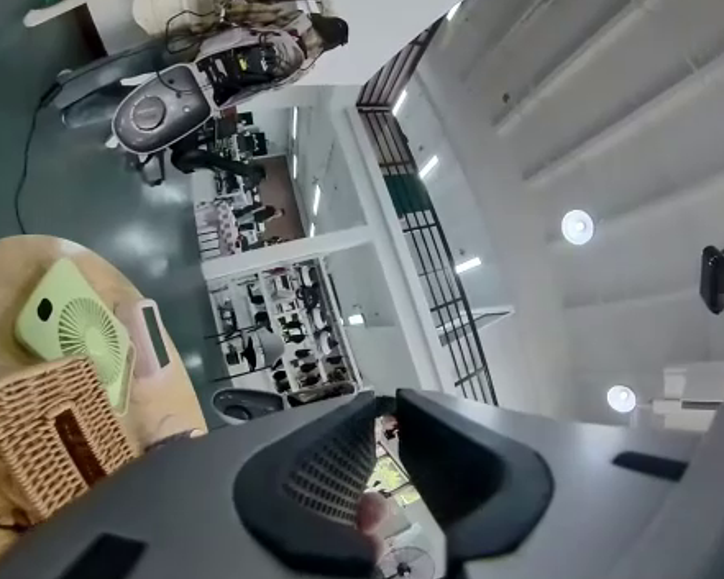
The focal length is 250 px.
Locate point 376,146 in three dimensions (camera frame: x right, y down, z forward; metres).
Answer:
(0.240, -2.536, 3.959)

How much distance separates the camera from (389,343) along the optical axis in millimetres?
4225

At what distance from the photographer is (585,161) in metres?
3.17

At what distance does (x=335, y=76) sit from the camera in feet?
5.42

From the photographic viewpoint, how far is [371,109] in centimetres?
398.3

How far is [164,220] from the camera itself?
2.00 meters

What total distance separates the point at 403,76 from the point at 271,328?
14.907 feet

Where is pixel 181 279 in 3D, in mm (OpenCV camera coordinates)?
(-1805, -64, 2203)

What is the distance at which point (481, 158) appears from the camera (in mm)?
4470

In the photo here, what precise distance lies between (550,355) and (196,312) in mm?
5988

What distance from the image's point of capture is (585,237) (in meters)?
2.74

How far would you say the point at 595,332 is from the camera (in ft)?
12.11

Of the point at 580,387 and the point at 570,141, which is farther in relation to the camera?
the point at 580,387

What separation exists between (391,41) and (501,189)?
13.446 ft

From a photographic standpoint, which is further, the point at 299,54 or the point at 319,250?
the point at 319,250

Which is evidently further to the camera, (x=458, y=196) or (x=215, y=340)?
(x=458, y=196)

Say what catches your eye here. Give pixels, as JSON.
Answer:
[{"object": "wicker box", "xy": [48, 430]}]

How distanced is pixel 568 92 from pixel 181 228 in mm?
6526
